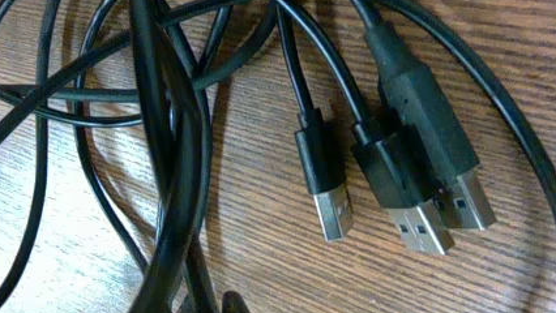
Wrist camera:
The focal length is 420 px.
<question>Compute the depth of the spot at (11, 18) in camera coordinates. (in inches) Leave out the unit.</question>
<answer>6.1</answer>
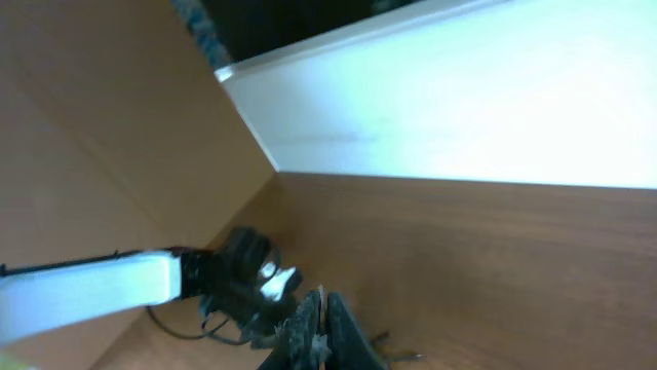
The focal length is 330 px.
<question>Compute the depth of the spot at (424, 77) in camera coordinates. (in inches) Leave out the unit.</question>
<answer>26.0</answer>
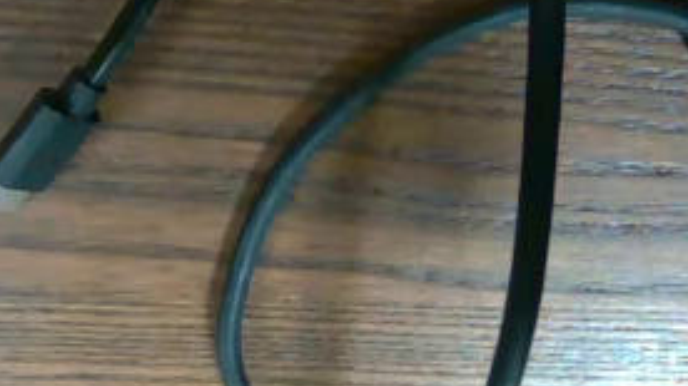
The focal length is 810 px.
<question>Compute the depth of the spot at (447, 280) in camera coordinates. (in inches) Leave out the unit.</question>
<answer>5.4</answer>
